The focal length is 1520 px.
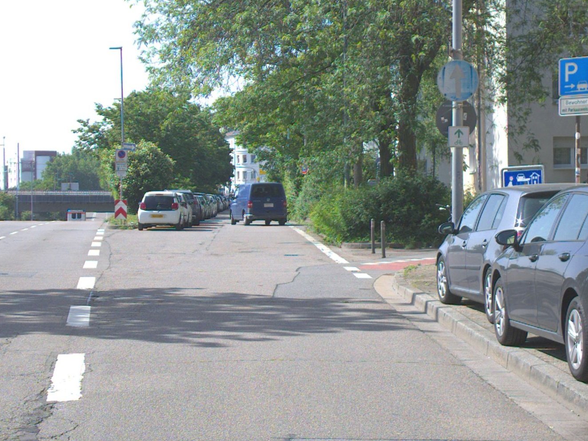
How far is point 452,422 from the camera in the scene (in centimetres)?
1021

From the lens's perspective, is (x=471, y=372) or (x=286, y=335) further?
(x=286, y=335)

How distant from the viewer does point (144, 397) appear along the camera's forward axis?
36.2 feet

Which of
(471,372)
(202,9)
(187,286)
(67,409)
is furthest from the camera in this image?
(202,9)

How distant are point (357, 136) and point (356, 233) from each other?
8.91m

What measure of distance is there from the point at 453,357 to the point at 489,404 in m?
2.99

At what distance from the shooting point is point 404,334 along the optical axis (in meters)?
16.0

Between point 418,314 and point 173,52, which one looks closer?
point 418,314

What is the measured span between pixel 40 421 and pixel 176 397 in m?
1.46

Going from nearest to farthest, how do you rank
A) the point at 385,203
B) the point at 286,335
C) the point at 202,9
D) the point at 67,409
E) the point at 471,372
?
the point at 67,409 < the point at 471,372 < the point at 286,335 < the point at 385,203 < the point at 202,9

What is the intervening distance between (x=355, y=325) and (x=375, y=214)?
74.4ft

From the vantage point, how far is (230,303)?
775 inches

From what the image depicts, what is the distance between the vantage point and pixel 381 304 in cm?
1957

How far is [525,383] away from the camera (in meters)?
12.3

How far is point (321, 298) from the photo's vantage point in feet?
67.7

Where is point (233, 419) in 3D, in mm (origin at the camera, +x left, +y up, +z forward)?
(399, -1313, 10065)

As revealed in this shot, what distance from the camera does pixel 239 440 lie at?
920 centimetres

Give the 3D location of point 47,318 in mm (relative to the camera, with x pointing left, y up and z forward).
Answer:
(2823, -1114, 17336)

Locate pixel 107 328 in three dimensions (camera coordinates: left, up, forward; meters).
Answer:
(2.01, -1.15, 16.28)

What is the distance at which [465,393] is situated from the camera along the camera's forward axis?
38.2 ft

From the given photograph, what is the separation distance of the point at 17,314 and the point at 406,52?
26.0 meters

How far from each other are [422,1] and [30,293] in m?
17.4

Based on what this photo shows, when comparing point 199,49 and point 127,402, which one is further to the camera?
point 199,49
